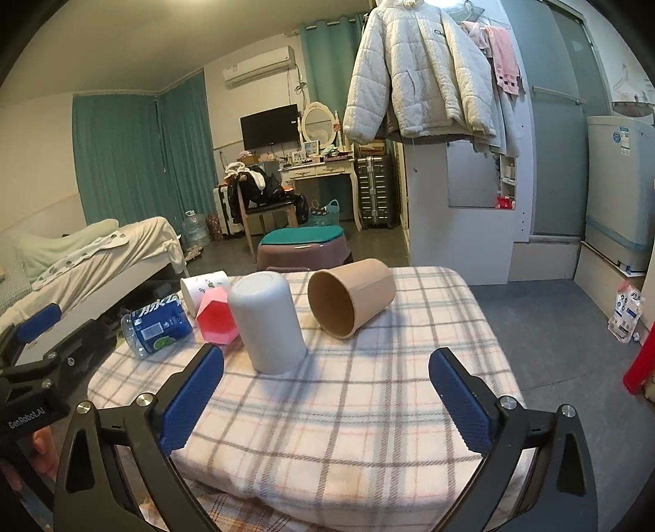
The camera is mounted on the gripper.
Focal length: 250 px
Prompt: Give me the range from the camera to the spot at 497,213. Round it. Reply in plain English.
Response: Looking through the camera, the spot at 497,213 is about 107 cm away.

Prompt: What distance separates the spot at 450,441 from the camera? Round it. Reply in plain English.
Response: In camera coordinates, the spot at 450,441 has a depth of 16 cm.

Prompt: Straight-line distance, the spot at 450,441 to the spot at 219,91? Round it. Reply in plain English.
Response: Measured in 3D, the distance from the spot at 450,441 to the spot at 219,91 is 371 cm.

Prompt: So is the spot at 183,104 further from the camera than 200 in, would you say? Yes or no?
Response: No.

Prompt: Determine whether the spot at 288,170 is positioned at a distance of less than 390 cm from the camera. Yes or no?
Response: Yes.

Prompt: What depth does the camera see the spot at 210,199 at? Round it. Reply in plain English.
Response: From the lens, the spot at 210,199 is about 319 cm away.

